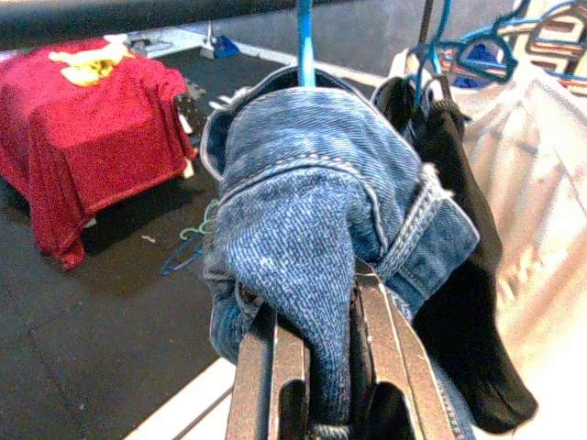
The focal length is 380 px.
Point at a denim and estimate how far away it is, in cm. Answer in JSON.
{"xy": [323, 187], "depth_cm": 8.7}
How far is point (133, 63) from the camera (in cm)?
120.0
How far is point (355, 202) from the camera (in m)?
0.09
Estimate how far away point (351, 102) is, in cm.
10.9
